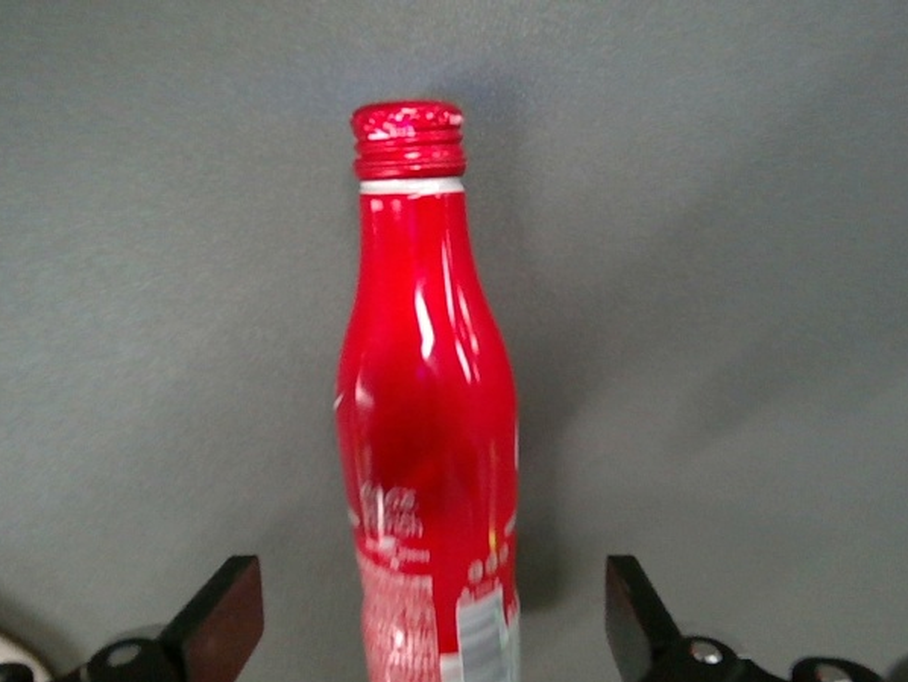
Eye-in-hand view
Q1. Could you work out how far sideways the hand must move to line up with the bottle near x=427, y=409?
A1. right: 0.001 meters

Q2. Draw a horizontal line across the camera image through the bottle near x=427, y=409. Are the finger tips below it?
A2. yes

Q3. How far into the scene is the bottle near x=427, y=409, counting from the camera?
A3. ~0.140 meters

